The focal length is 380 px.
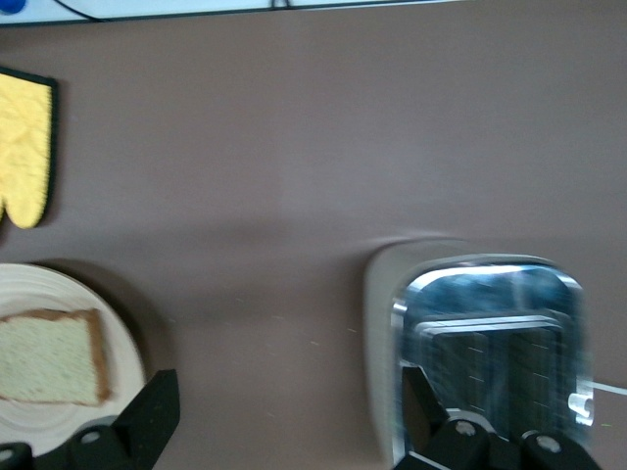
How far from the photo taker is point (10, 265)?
0.431m

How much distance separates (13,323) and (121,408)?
16.0 centimetres

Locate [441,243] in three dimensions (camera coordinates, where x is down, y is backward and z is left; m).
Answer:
(0.008, -0.460, -0.152)

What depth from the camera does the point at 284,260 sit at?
0.467m

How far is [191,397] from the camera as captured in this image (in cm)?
47.9

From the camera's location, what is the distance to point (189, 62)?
452 mm

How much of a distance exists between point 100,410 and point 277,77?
459mm

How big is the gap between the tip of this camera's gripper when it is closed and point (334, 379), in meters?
0.336

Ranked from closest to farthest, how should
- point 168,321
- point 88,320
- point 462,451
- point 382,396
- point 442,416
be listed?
1. point 462,451
2. point 442,416
3. point 382,396
4. point 88,320
5. point 168,321

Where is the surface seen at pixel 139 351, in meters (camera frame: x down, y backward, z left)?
(0.145, -0.476, 0.223)

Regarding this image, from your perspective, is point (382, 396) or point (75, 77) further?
point (75, 77)

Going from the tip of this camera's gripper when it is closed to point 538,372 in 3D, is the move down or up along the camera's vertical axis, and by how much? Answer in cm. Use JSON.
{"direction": "down", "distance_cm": 5.1}

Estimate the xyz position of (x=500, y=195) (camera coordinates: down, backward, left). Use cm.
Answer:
(-5.1, -46.3, -22.6)

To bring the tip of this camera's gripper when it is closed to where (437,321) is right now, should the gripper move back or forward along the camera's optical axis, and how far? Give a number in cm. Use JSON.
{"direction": "forward", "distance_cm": 12.5}

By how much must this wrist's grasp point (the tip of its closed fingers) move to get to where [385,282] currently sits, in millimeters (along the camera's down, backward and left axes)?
(-18, -183, -74)

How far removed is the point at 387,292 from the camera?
0.324 m

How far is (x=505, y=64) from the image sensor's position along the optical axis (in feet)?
1.485

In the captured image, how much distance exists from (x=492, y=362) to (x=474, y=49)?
0.364m

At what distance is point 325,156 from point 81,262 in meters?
0.330

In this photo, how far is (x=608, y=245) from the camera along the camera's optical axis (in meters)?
0.467

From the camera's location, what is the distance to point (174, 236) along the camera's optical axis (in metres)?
0.465

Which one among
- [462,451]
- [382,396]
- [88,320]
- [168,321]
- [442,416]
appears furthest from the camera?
[168,321]

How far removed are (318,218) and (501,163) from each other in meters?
0.233

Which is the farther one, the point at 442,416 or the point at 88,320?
the point at 88,320

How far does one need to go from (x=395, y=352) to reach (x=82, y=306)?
0.366 metres

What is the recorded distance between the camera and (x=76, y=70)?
1.483ft

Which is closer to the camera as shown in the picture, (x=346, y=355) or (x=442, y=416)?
(x=442, y=416)
